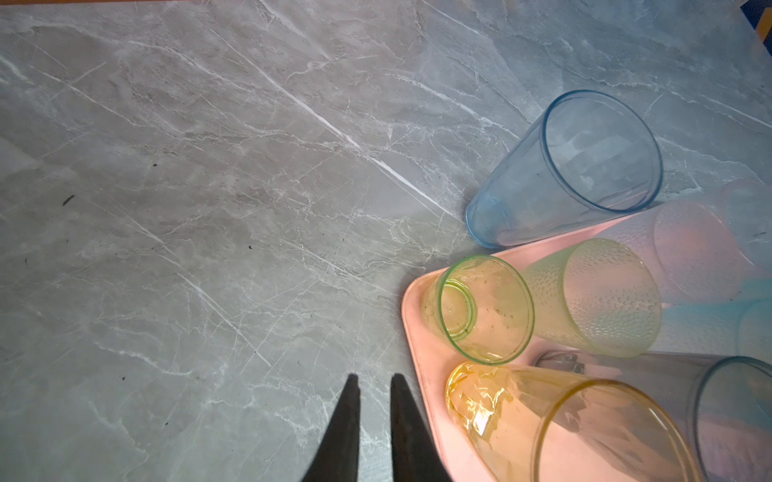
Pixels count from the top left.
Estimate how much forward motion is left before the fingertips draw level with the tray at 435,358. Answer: 118 mm.
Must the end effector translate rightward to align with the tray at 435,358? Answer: yep
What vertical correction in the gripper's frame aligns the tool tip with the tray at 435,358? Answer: 125 mm down.
